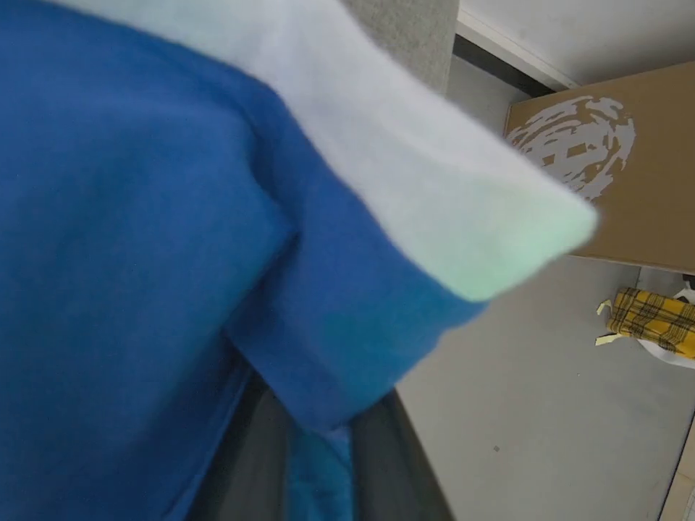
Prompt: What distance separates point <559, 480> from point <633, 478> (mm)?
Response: About 376 millimetres.

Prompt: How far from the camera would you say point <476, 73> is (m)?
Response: About 0.582 metres.

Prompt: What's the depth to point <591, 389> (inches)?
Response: About 34.8 inches.

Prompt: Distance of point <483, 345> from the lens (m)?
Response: About 0.683 metres.

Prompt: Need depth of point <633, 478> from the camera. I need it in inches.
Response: About 41.2 inches.

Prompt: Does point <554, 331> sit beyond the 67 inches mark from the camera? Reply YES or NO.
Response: NO.

